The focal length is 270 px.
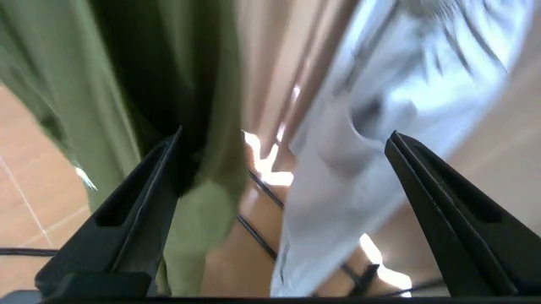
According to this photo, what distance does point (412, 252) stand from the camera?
0.89m

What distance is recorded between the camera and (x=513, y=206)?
58.1 cm

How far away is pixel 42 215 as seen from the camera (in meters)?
0.98

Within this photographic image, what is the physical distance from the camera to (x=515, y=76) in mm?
455

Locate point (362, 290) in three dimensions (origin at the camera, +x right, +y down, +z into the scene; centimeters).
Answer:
(32.3, 48.4, 96.4)

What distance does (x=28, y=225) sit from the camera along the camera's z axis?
959mm

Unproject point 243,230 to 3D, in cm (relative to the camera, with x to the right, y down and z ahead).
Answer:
(-9.1, 26.9, 96.4)

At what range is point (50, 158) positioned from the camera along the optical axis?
1.10 m

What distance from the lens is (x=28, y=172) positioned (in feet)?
3.47

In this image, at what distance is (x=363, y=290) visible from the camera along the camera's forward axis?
3.167 ft

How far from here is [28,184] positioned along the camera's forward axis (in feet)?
3.39
